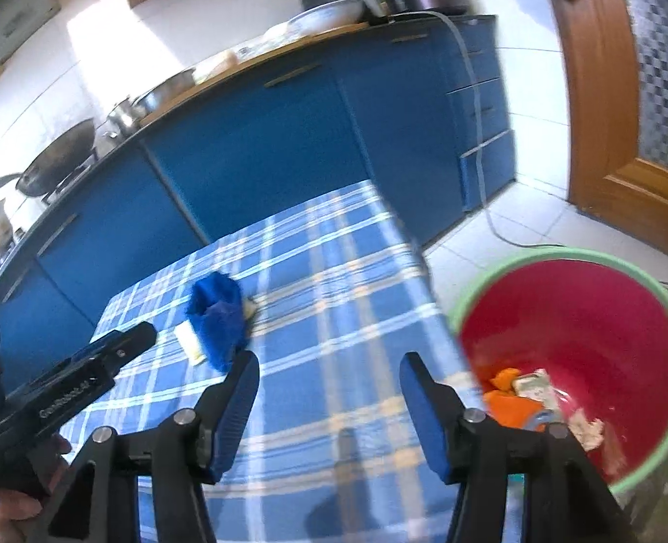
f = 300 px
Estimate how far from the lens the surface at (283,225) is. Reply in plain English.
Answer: Close to 42.6 centimetres.
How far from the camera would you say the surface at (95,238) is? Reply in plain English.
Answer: Around 52.0 centimetres.
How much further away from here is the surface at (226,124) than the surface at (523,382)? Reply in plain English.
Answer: 20.7 centimetres, approximately.
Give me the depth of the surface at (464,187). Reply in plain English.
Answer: About 103.7 centimetres.
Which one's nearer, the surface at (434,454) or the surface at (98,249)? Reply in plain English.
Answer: The surface at (434,454).
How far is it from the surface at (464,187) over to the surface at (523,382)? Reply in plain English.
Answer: They're about 85.4 centimetres apart.
